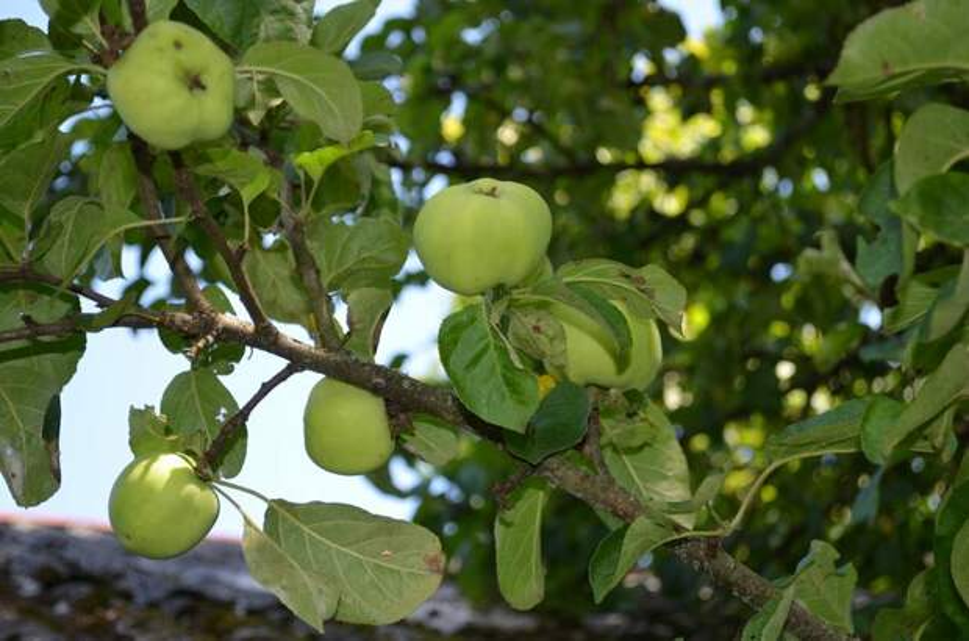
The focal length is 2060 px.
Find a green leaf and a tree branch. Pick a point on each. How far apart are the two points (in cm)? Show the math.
Green leaf: pixel (358, 558), depth ≈ 104.8 cm
Tree branch: pixel (305, 263), depth ≈ 104.2 cm
Difference across the image ≈ 15.2 cm
Depth difference = 104.8 - 104.2 = 0.6 cm
Total distance = sqrt(difference across the image^2 + depth difference^2) = sqrt(15.2^2 + 0.6^2) = 15.2 cm
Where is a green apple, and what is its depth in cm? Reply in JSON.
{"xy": [482, 235], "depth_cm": 96.0}
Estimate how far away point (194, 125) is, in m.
0.95
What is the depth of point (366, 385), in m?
1.00
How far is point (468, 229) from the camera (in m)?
0.96
